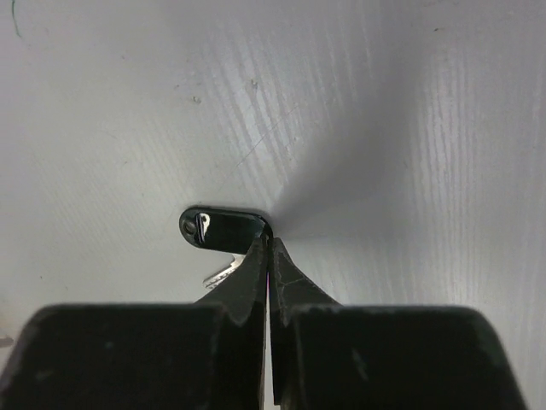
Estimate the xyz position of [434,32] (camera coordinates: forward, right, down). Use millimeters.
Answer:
(100, 49, -53)

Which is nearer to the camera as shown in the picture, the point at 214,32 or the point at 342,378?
the point at 342,378

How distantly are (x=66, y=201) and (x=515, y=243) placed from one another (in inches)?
8.52

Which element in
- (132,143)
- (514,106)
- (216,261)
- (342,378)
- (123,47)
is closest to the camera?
(342,378)

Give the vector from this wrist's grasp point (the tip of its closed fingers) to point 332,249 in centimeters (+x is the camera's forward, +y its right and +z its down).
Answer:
(0.2, 2.9, 0.3)

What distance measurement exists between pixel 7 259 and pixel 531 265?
30.7cm

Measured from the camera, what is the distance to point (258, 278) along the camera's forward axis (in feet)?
0.32

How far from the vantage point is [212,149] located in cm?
14.2

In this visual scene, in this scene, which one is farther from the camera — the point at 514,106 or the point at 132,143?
the point at 132,143

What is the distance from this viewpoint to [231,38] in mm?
117

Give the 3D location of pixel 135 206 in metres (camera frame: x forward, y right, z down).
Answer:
(0.172, -0.071, 0.000)

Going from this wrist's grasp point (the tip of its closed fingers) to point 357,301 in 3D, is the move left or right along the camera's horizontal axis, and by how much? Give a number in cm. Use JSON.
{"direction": "right", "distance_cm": 4.4}

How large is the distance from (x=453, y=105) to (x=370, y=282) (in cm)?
8.4

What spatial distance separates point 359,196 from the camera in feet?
0.44

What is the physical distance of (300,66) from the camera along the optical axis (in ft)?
0.38

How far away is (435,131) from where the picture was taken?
0.11 meters

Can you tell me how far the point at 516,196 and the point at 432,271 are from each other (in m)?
0.04

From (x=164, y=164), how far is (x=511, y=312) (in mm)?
167

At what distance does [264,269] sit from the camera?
0.349 feet

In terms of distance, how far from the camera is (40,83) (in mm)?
149

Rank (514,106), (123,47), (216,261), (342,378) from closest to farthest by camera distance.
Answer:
1. (342,378)
2. (514,106)
3. (123,47)
4. (216,261)

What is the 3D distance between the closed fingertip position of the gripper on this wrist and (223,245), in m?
0.03

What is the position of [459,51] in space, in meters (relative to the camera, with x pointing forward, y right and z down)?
(0.101, 0.057, -0.047)

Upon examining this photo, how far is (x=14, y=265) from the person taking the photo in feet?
0.77

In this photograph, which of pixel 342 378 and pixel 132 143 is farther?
pixel 132 143

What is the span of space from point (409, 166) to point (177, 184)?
0.10 m

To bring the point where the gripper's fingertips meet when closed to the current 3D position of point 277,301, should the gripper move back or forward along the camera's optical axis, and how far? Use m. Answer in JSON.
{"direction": "back", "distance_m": 0.068}
